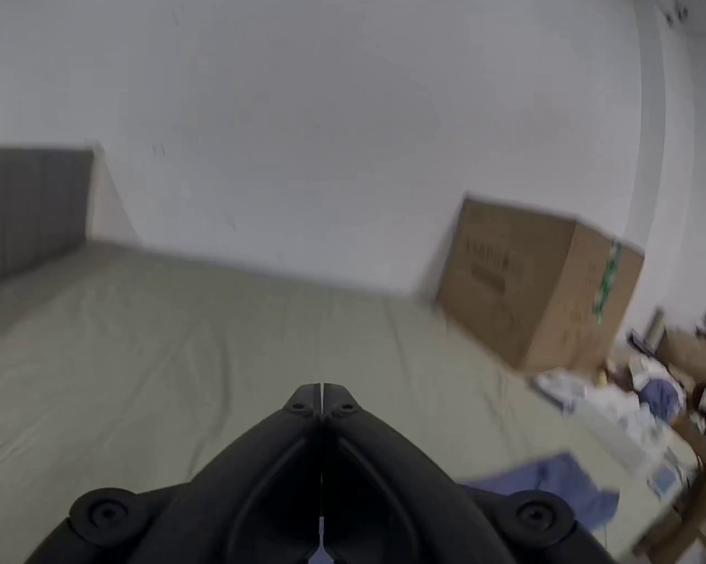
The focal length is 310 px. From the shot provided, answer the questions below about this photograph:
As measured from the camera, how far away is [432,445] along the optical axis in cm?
50.2

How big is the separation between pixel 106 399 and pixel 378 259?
1.077m

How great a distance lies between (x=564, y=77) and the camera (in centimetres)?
120.1

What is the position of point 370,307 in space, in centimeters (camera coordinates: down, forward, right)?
(9.1, 110.1, 6.2)

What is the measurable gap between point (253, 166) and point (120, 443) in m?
0.983

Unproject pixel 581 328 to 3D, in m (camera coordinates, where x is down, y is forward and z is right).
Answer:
(0.169, 0.861, 0.753)

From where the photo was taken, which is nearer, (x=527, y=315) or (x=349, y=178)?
(x=527, y=315)

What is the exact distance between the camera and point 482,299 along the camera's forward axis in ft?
3.567

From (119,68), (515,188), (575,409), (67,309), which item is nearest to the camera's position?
(67,309)

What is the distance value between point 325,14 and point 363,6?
166mm

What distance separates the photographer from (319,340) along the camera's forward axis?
772mm

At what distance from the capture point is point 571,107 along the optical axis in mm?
1265

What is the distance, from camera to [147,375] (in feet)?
1.493

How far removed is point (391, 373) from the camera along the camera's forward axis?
0.708 metres

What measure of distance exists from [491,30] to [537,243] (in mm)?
1054

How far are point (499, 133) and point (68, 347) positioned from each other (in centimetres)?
165.7

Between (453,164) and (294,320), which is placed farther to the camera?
(453,164)

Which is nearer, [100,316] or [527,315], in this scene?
[100,316]

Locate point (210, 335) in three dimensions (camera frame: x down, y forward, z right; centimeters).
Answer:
(12.5, 64.9, -31.5)

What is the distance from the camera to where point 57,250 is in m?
0.708

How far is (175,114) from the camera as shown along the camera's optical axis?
905 mm

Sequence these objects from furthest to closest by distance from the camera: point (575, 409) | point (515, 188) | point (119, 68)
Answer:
point (515, 188)
point (119, 68)
point (575, 409)

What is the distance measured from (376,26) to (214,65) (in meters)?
0.657
